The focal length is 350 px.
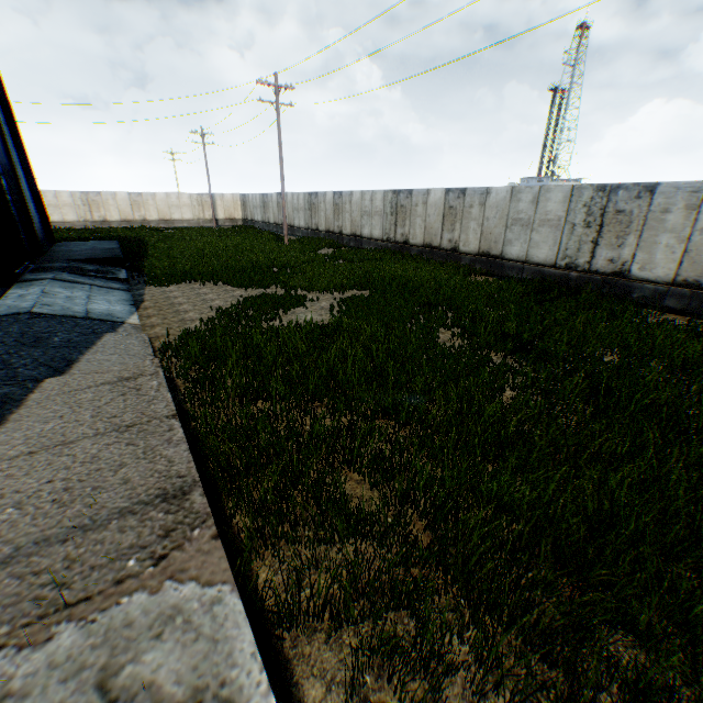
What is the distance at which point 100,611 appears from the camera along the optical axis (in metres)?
2.32

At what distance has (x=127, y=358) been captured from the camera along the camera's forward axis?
22.7ft

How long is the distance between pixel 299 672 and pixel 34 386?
17.2ft

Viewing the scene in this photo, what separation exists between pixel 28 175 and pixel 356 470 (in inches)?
993

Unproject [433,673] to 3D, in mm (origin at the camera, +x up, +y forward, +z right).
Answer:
(-2277, 2482, 578)

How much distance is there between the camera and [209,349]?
286 inches

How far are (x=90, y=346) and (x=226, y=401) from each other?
3.72 m

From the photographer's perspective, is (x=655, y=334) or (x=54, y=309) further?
(x=54, y=309)

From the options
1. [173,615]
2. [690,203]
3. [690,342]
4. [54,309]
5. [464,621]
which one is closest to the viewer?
[173,615]

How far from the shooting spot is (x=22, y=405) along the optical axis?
4598 mm

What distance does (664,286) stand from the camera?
11047mm

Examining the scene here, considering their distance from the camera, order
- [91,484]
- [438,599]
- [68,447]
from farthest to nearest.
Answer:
[68,447], [91,484], [438,599]

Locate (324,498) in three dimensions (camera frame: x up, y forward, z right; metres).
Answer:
(-1.67, 4.01, -0.31)

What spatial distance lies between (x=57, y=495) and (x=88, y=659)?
5.52 ft

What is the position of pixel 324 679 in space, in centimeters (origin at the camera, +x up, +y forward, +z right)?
(-238, 255, -20)

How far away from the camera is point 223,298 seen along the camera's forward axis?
40.4 ft

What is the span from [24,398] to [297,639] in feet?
15.6

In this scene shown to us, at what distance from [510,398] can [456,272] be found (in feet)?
34.8

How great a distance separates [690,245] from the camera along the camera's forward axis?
10.4 m

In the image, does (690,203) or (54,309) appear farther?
(690,203)

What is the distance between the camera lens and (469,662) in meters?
2.55

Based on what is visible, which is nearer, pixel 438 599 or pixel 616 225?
pixel 438 599

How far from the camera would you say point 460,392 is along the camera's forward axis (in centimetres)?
547
